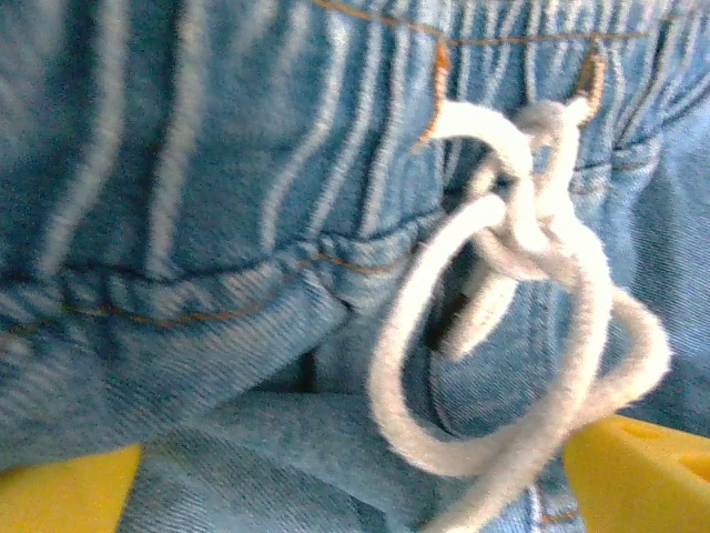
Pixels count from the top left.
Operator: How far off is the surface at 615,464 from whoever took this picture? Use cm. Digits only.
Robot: 7.8
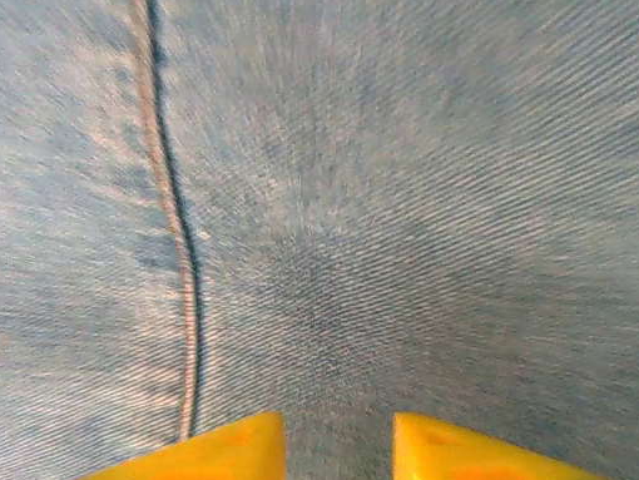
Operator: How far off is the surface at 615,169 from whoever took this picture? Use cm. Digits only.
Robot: 8.6
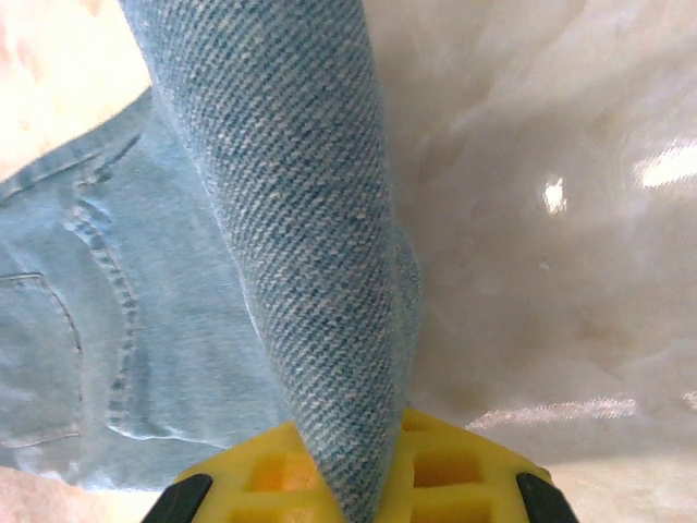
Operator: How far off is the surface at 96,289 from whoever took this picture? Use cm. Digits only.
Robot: 32.1
